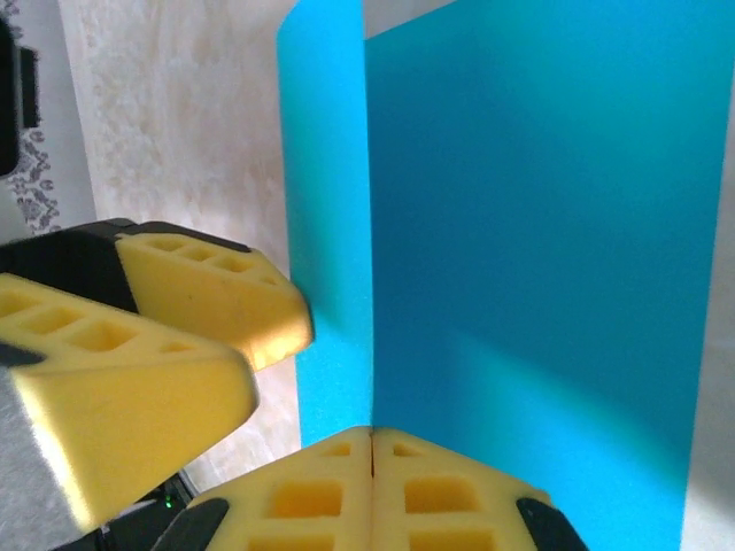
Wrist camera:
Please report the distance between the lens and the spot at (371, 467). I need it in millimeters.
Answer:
around 73 mm
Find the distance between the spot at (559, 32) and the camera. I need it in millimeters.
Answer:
around 86 mm
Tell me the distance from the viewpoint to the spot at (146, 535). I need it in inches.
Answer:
around 15.7 in
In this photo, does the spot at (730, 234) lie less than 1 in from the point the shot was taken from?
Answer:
no
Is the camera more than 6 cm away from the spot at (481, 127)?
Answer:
yes
